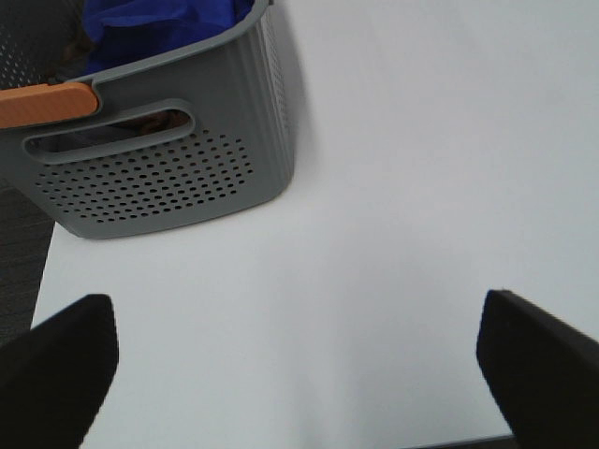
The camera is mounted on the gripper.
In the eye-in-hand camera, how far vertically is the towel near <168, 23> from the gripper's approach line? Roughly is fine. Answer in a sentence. In the eye-in-hand camera, the up/down gap between the gripper's aim and the towel near <168, 23> is 8 centimeters up.
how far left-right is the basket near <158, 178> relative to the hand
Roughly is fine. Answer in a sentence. The left/right gap between the gripper fingers and the basket near <158, 178> measures 11 centimeters to the left.
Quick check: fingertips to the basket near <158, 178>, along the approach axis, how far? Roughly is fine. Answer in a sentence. Along the tool axis, the basket near <158, 178> sits beyond the tool tip by 26 centimeters.
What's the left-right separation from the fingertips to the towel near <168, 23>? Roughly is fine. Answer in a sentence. In the left-right direction, the towel near <168, 23> is displaced from the claw by 13 centimeters to the left.
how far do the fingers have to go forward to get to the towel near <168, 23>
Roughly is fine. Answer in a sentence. Measured along the approach axis, the fingertips are short of the towel near <168, 23> by 42 centimeters.
